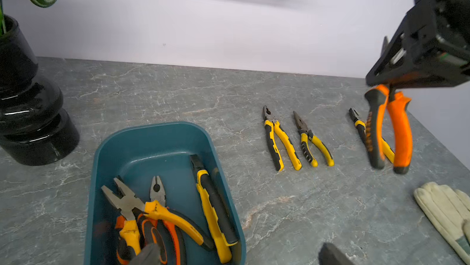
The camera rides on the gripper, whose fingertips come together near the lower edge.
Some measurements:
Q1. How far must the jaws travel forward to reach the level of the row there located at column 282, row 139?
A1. about 329 millimetres

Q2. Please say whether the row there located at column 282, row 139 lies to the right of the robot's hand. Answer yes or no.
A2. yes

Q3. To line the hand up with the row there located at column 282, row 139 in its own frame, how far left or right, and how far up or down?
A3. right 103 millimetres, then down 104 millimetres

